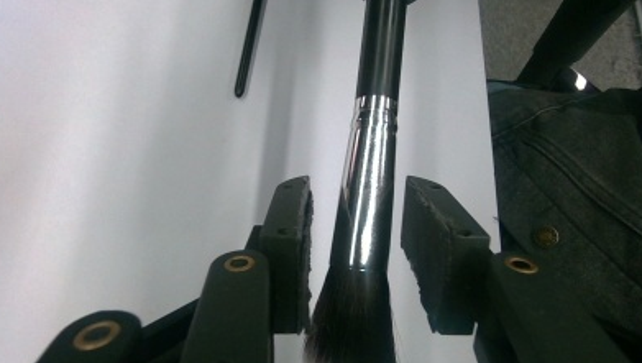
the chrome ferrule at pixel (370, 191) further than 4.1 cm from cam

Yes

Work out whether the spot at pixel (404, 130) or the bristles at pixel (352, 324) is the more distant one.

spot at pixel (404, 130)

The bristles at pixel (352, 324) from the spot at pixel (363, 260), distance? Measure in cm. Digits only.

1.5

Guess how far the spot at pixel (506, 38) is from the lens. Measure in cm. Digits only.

97.0

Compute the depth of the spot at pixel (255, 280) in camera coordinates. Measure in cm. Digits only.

6.6

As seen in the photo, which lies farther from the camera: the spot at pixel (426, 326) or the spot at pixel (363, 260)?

spot at pixel (426, 326)

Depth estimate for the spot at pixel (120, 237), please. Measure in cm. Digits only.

18.4

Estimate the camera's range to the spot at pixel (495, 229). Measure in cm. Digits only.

19.2

